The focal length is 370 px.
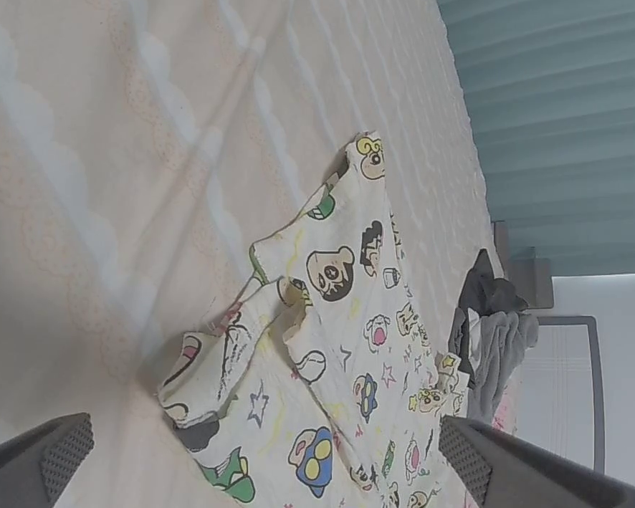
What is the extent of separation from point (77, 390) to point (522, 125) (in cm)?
173.8

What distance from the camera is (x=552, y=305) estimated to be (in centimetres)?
175.3

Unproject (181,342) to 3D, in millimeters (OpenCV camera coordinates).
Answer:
(-64, 43, 166)

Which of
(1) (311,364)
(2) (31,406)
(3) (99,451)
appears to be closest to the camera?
(2) (31,406)

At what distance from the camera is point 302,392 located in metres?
0.222

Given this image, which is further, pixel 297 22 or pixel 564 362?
pixel 564 362

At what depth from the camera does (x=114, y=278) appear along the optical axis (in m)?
0.137

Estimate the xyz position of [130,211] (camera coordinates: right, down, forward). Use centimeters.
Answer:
(-8.0, -1.8, 14.6)

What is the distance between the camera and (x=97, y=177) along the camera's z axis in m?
0.132

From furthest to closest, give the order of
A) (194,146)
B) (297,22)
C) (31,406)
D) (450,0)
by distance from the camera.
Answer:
(450,0)
(297,22)
(194,146)
(31,406)

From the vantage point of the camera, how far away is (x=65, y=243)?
0.119 meters

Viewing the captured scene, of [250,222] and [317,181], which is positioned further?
[317,181]

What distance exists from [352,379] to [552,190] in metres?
1.705

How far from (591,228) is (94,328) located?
2.078 m

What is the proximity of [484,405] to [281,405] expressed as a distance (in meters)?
0.666

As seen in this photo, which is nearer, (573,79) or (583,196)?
(573,79)

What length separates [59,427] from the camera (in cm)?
7.2

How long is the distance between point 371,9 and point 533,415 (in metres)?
1.533

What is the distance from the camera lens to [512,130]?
57.88 inches

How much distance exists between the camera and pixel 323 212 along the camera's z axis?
11.02 inches

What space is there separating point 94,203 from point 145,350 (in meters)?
0.067

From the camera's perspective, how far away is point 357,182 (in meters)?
0.331

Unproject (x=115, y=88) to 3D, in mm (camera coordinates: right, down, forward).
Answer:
(-88, -74, 139)
